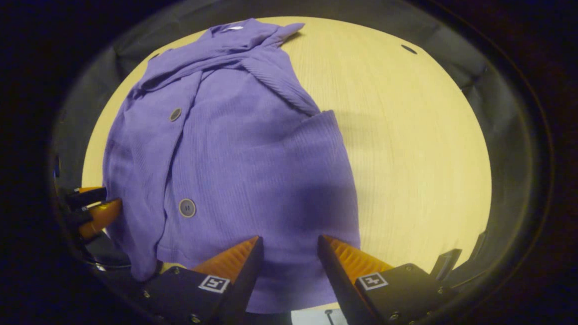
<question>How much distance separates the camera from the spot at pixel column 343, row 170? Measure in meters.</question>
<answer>0.129</answer>
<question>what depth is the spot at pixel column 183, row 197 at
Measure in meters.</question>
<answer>0.133</answer>
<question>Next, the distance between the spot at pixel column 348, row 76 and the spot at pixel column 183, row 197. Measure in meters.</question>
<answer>0.265</answer>
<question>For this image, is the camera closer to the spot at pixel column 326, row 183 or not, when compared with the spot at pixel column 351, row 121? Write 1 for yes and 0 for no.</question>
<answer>1</answer>
